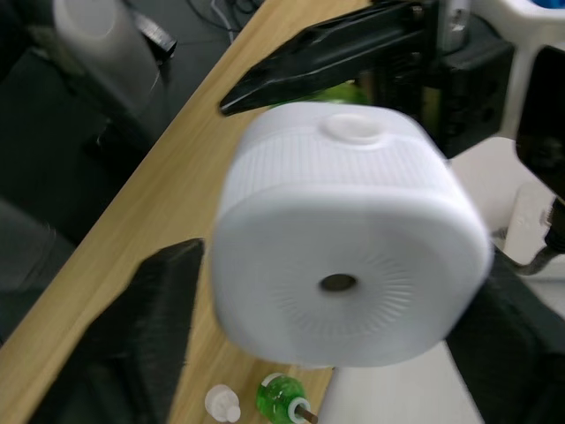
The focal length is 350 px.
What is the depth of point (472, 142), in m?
0.123
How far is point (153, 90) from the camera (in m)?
0.425
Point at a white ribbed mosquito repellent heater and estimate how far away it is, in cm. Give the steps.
Position in the image: (351, 253)
Opposite edges: (216, 225), (490, 249)
Span in pixels = sqrt((490 - 216)^2 + (249 - 225)^2) = 275 px
Real span: about 5.3 cm
Depth = focal length * real span / span in pixels = 350 * 5.3 / 275 = 6.7 cm
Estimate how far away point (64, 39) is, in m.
0.300
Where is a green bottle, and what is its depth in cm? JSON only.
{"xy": [281, 397], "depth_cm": 29.3}
